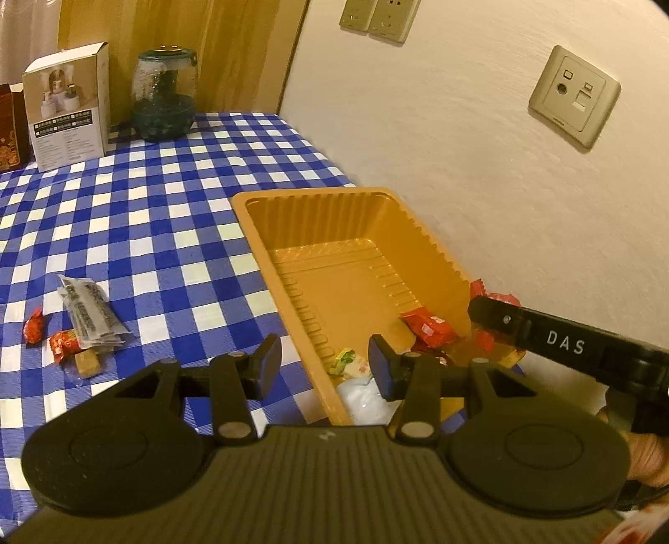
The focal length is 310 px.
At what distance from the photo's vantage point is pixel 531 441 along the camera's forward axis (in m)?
0.047

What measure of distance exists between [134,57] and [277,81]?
33.3 centimetres

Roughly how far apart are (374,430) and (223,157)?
509 mm

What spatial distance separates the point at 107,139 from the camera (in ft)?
1.420

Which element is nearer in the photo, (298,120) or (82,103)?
(82,103)

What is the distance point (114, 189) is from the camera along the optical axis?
363mm

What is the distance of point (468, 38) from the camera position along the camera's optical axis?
0.284m

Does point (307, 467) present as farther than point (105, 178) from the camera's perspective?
No

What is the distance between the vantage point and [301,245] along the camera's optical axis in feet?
1.230

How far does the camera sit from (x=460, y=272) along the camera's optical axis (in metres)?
0.320

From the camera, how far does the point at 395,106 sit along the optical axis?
415mm

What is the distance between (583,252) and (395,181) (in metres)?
0.289

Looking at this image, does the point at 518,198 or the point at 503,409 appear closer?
the point at 503,409

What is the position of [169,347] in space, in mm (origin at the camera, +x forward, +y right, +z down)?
(243, -137, 73)

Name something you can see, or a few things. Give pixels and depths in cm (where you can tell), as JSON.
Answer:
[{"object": "red snack", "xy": [426, 329], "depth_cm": 30.0}, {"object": "dark red box", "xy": [10, 125]}, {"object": "tan candy", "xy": [85, 362], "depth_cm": 19.3}, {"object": "orange tray", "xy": [317, 194], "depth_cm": 35.1}, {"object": "white packet", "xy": [359, 397], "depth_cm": 21.7}, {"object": "glass jar", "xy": [165, 100]}]

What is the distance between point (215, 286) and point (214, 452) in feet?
0.878

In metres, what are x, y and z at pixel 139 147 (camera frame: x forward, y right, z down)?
(0.448, -0.323, -0.202)

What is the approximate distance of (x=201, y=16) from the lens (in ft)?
1.391
